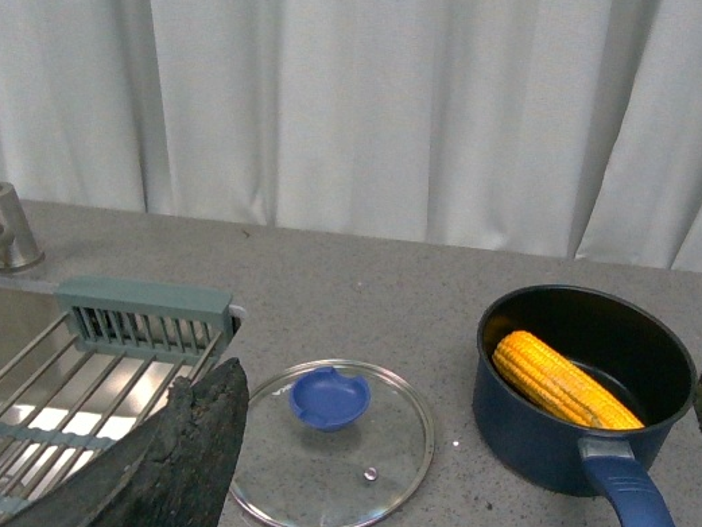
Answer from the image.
Q: How far does the arm still need to advance before the fingertips are even with the lid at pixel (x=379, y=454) (inches)?
A: approx. 8.8 inches
Q: State the lateral offset of the lid with respect to the gripper tips. Answer in inches.
A: 1.6 inches to the left
Q: how about the lid, up or down from the tool axis in the gripper cam?
A: down
